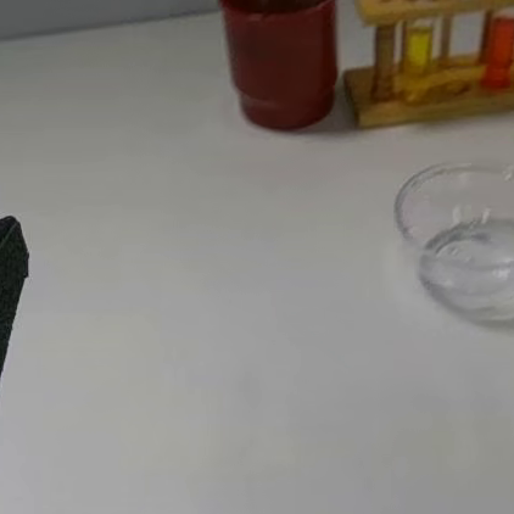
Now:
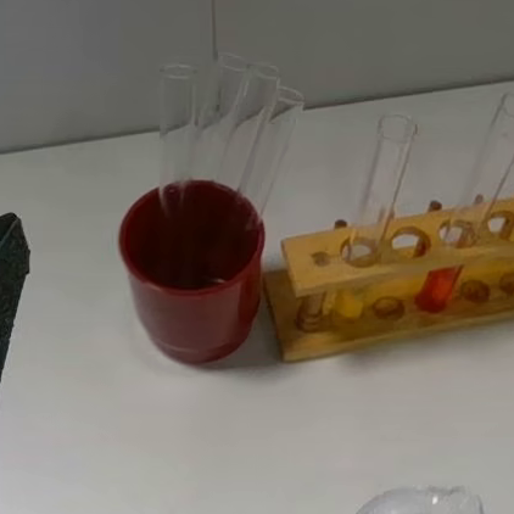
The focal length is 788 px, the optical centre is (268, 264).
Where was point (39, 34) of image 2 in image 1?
out of view
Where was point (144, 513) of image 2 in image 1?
[228, 221]
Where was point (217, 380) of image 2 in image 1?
[297, 140]
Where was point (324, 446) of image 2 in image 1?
[394, 180]
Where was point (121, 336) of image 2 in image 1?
[218, 120]
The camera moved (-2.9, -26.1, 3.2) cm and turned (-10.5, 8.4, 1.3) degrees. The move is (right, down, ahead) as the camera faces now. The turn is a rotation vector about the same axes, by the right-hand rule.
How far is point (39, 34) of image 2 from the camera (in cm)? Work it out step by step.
Same point in image 1: out of view, so can't triangulate
Estimated depth ≈ 53.3 cm
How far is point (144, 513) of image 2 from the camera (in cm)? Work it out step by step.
Same point in image 1: (228, 221)
Lens distortion: small
Without the rotation = (228, 221) rotated by (10.5, -8.4, -1.3) degrees = (105, 73)
Parallax in y = 73 − 513 = -440 px
Pixels from centre = 73 − 264 = -191 px
Depth = (focal length × move down − pixels from centre × move ahead) / parallax = (788 × (-26.1) − (-191) × 3.2) / (-440) = (-20566.8 − (-611.2)) / (-440) = -19955.6 / (-440) = 45.4 cm
